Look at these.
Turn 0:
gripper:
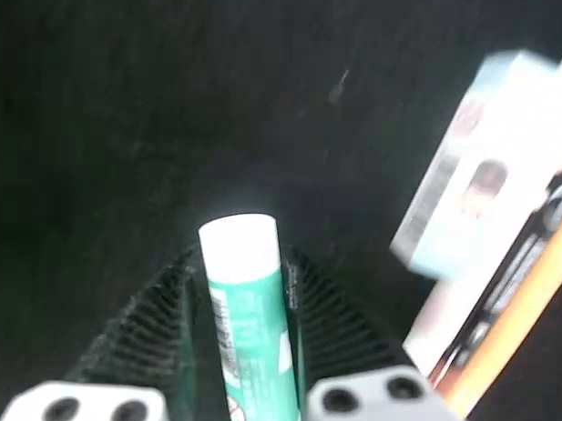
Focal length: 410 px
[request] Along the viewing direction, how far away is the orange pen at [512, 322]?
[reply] Around 128 mm.
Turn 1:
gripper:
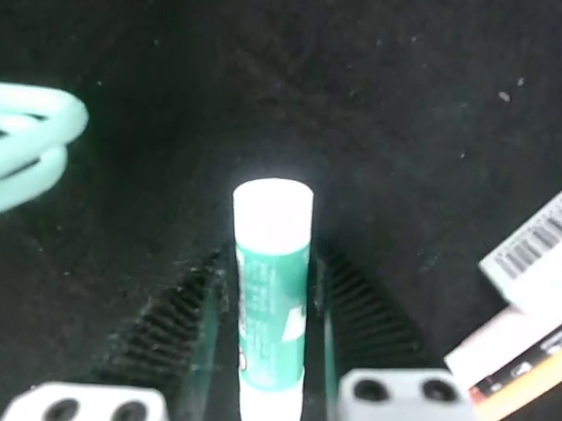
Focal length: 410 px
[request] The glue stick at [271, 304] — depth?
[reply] Looks like 116 mm.
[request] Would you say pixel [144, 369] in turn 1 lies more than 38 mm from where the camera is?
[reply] yep
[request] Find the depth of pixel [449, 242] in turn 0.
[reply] Pixel [449, 242] in turn 0 sits about 118 mm away.
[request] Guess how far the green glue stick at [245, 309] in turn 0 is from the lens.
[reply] Roughly 116 mm.
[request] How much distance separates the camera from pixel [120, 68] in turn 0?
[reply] Depth: 110 mm.
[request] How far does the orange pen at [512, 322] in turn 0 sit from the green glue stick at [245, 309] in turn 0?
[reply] Best guess: 81 mm.
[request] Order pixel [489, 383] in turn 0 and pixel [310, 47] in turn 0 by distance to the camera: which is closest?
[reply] Pixel [310, 47] in turn 0, I think.
